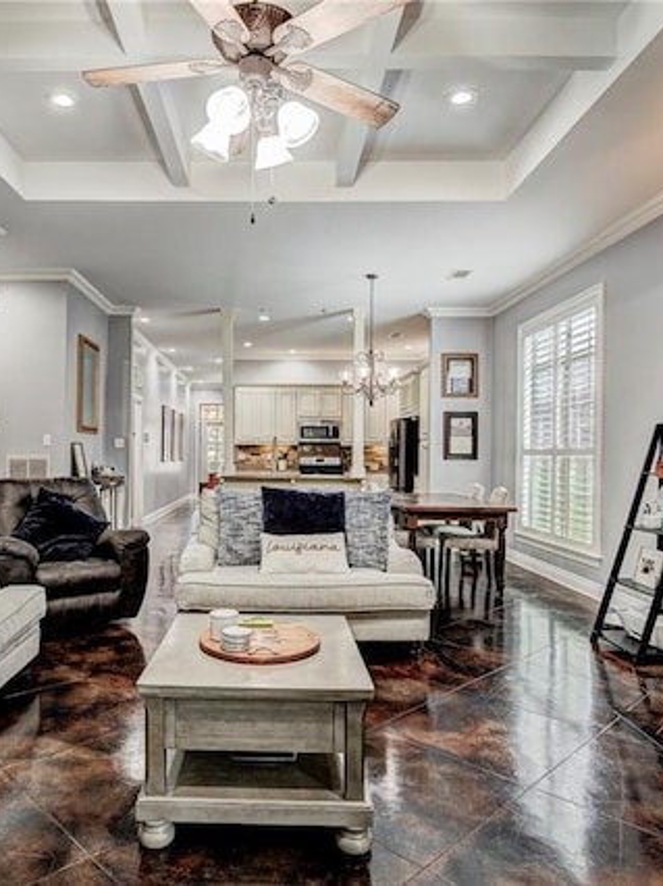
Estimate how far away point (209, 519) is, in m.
3.96
